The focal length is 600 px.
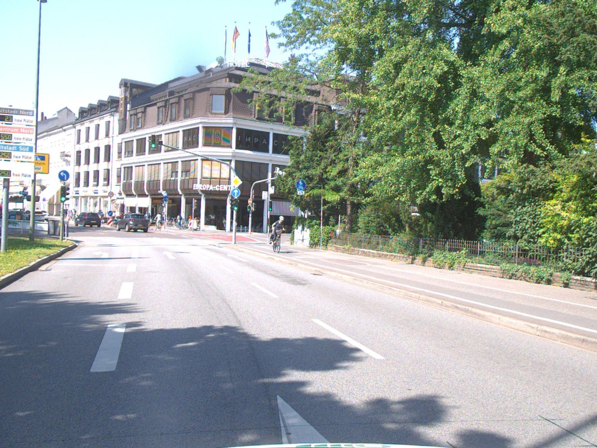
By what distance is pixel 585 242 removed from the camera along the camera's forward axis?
14948 mm

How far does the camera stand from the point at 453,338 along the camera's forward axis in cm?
873

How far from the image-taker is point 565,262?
15.6 meters

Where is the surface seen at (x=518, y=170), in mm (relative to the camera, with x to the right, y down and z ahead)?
(6297, -1448, 17096)

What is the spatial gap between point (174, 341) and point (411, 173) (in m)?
14.8

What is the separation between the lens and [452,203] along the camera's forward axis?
21.9 metres

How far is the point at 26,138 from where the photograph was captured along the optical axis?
67.9ft

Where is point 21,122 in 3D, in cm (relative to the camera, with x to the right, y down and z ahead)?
(-939, -329, 2064)

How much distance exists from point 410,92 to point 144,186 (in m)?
59.5

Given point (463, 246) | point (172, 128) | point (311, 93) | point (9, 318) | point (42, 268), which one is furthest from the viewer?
point (172, 128)

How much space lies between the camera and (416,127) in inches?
805

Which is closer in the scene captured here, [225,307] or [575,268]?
[225,307]

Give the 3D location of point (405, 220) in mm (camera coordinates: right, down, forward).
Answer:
(4457, -140, 24902)

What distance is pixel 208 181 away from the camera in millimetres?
63813

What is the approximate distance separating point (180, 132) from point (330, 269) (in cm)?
5117

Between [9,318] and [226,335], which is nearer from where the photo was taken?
[226,335]

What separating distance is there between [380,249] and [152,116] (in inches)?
2157

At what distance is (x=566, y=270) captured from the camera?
15.5m

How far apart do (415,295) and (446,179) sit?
7760 millimetres

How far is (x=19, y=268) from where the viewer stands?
52.7 feet

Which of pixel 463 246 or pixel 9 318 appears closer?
pixel 9 318

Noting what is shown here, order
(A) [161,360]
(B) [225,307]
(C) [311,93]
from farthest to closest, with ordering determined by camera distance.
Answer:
1. (C) [311,93]
2. (B) [225,307]
3. (A) [161,360]

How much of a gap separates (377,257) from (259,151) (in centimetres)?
4019
